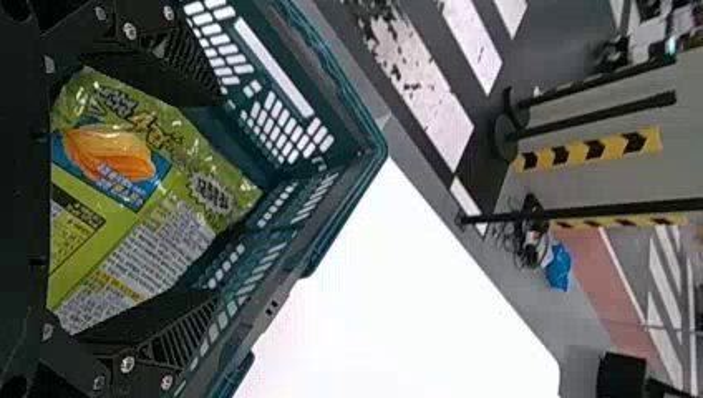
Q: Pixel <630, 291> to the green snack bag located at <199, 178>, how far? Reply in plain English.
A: ~5.37 m
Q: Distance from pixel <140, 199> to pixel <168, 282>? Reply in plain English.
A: ~0.07 m
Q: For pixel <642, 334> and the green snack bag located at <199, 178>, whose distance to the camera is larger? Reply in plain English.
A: My answer is pixel <642, 334>.
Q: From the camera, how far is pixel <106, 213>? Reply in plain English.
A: The depth is 0.25 m.
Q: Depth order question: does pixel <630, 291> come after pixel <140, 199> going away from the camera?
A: yep
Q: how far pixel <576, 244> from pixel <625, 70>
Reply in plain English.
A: 1.64 m
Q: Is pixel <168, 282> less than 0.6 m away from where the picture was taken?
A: yep
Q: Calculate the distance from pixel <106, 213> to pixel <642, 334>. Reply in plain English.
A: I get 5.83 m.
